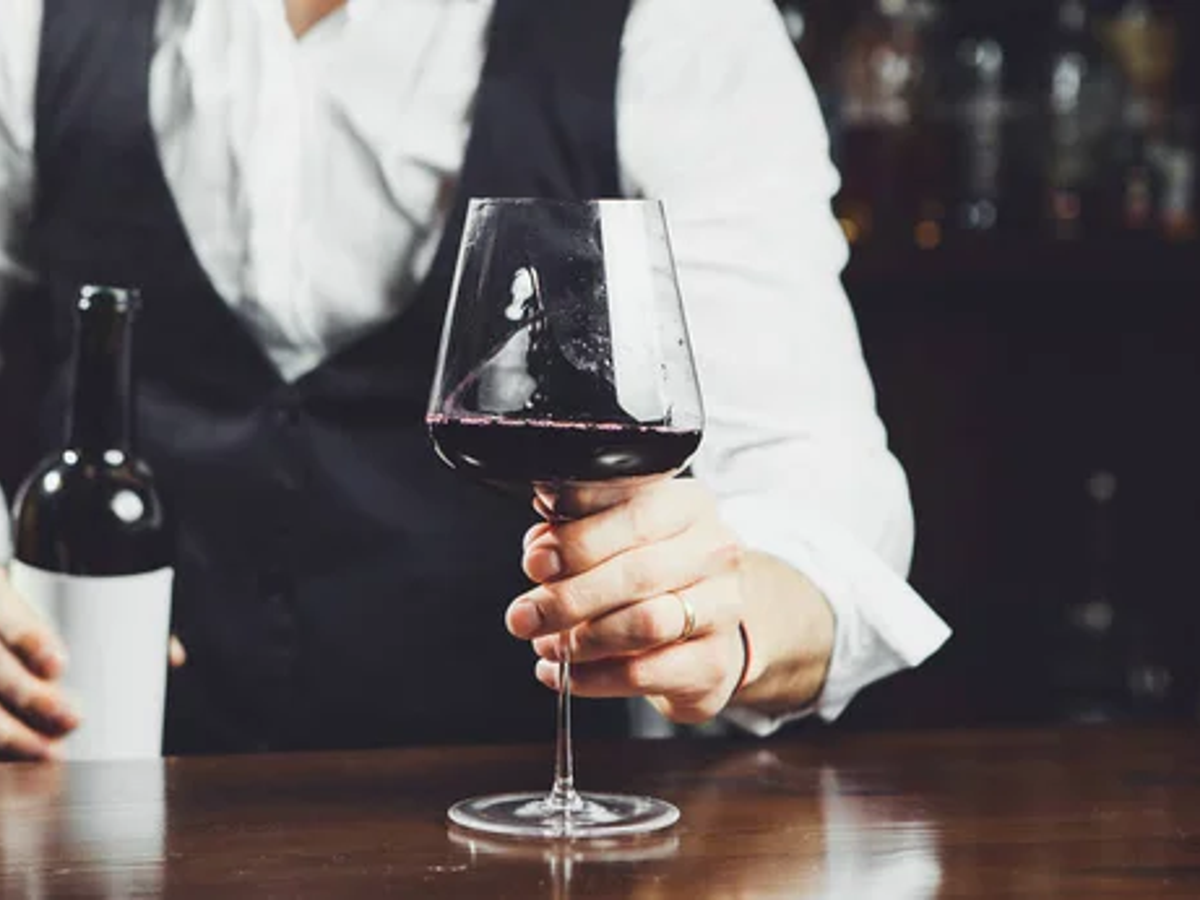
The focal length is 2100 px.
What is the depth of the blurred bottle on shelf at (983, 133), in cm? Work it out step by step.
Edge pixels: (979, 34), (979, 231)
True size ≈ 22.1 cm
Size in the image = 231 − 34 = 197 px
Distance from the camera = focal length × true size ÷ size in the image = 2100 × 22.1 ÷ 197 = 235.6 cm
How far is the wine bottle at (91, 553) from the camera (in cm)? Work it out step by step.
Edge pixels: (91, 285), (91, 761)
True size ≈ 32.6 cm
Size in the image = 761 − 285 = 476 px
Distance from the camera = focal length × true size ÷ size in the image = 2100 × 32.6 ÷ 476 = 143.8 cm
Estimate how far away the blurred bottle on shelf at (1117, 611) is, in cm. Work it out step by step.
Edge pixels: (1090, 472), (1125, 718)
True size ≈ 28.5 cm
Size in the image = √((1125 − 1090)² + (718 − 472)²) = 248 px
Distance from the camera = focal length × true size ÷ size in the image = 2100 × 28.5 ÷ 248 = 241.3 cm
